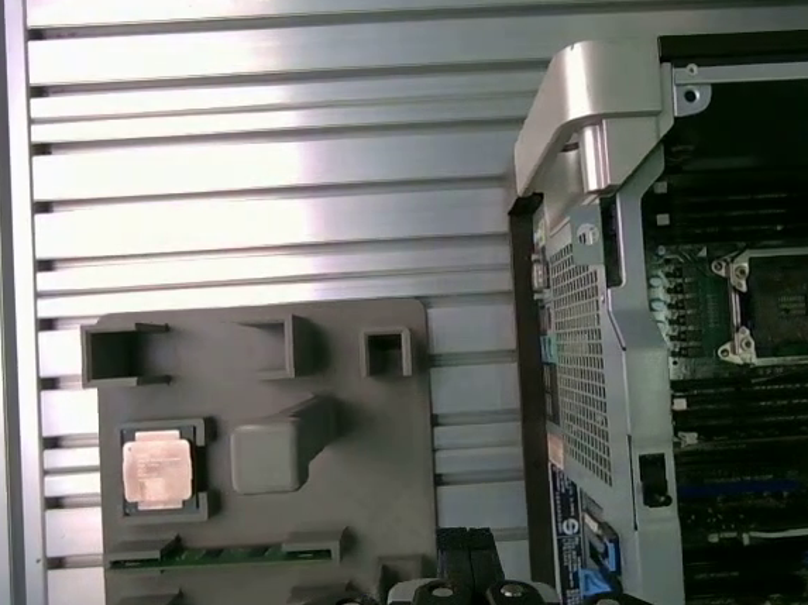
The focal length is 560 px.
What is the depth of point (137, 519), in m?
0.352
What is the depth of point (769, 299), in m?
0.358
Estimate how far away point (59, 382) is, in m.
0.375
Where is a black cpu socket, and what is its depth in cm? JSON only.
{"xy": [793, 301], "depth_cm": 35.9}
